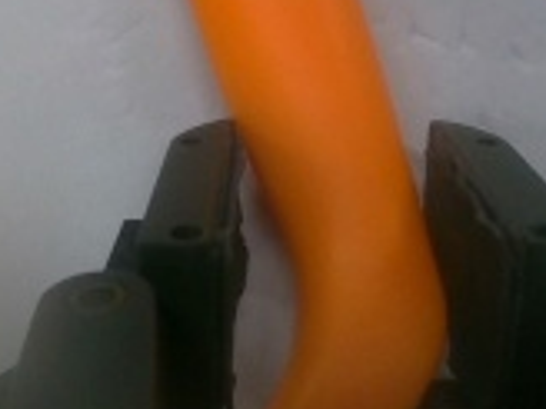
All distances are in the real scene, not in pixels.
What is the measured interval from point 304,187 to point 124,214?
3.6cm

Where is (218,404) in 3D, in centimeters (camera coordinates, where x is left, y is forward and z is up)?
(0.6, 7.7, -2.0)

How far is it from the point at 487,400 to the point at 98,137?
0.226ft

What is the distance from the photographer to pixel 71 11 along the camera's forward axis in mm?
118

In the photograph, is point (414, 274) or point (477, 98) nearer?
point (414, 274)

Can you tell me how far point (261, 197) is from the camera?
96 mm

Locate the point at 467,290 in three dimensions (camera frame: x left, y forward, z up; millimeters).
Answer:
(-21, 79, -9)

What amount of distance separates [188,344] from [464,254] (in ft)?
0.10

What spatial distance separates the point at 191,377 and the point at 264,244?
0.04 meters

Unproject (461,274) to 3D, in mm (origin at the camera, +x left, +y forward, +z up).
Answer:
(-21, 80, -8)

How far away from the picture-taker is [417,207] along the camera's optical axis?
8.8 cm

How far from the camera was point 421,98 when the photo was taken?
11.4cm

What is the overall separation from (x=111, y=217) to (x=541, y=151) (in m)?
0.07

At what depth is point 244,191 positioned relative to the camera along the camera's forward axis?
98mm

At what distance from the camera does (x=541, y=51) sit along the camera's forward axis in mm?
115

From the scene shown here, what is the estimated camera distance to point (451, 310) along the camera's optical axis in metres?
0.08

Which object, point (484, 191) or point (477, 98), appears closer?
point (484, 191)

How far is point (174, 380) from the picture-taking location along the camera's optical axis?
7.5cm

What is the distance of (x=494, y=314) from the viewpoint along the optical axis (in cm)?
7.3

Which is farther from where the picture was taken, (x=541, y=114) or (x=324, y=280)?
(x=541, y=114)

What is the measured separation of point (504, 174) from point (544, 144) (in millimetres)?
36
